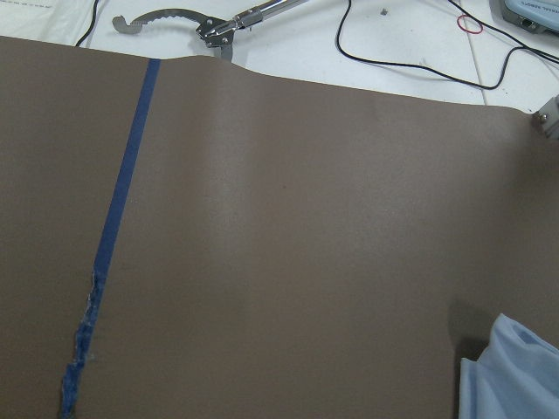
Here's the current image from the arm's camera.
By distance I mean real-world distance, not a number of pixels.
> Distance, the point at column 75, row 276 to the point at column 383, row 140?
I get 26.5 cm.
> Please identify which of the point at column 383, row 140 and the point at column 255, row 271 is nearest the camera.
The nearer one is the point at column 255, row 271.
> How far do you reckon the point at column 24, row 343 is from the point at column 364, row 145?
I get 28.6 cm.
> i need the depth for the point at column 244, row 388
25.0 cm.
